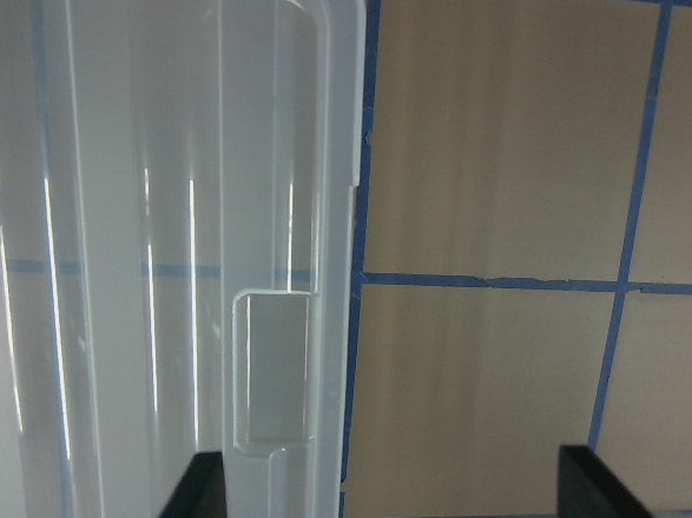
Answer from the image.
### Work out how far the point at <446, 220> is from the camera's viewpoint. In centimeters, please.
45.7cm.

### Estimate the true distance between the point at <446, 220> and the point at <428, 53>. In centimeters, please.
13.2cm.

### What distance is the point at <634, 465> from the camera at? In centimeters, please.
53.9cm.

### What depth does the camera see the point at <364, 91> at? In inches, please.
16.7in.

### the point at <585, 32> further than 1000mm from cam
No.

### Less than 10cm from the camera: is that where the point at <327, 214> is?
No.

